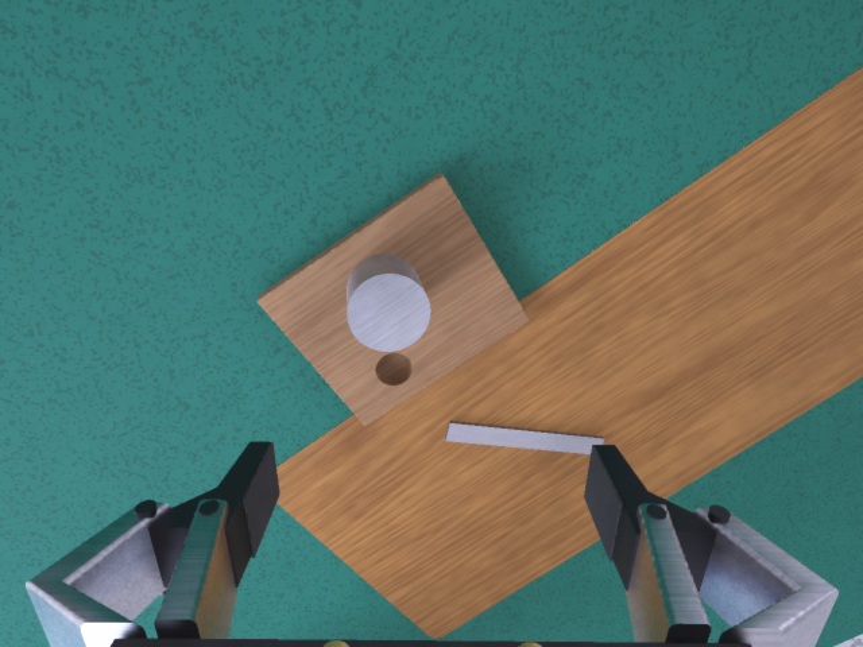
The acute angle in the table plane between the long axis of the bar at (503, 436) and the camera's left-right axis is 13 deg.
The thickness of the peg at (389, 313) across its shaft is 42 millimeters.
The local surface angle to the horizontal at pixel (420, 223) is 0 deg.
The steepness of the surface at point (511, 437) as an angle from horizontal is 1 deg.
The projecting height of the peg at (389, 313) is 39 millimeters.
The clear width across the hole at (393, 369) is 22 millimeters.
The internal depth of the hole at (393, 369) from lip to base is 9 millimeters.
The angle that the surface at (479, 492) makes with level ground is 0 deg.
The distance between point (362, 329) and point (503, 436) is 152 millimeters.
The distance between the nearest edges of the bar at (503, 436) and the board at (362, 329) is 39 millimeters.
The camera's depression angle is 66 deg.
